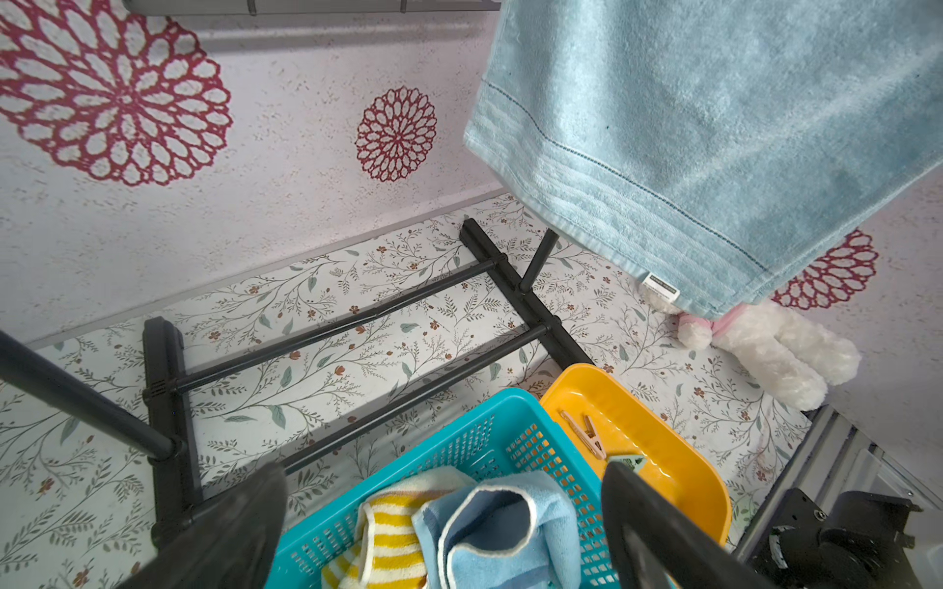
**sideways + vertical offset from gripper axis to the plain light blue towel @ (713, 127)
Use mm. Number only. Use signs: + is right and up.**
(211, 79)

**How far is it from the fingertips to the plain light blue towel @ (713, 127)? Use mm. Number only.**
319

